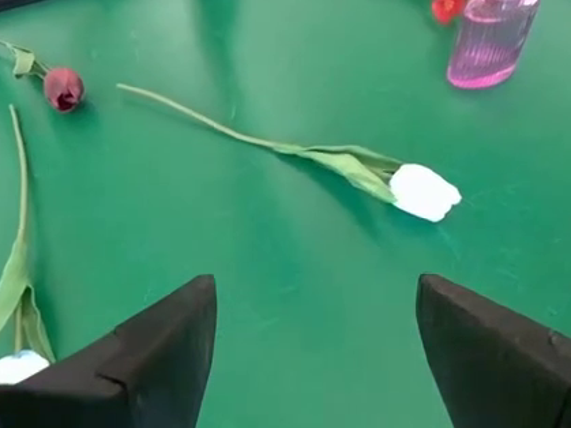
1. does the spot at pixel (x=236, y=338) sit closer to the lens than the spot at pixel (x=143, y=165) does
yes
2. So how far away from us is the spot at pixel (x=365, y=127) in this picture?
approx. 39.3 centimeters
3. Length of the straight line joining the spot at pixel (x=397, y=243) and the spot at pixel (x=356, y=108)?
approx. 14.7 centimeters
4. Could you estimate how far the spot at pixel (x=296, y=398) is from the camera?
approx. 26.4 centimeters
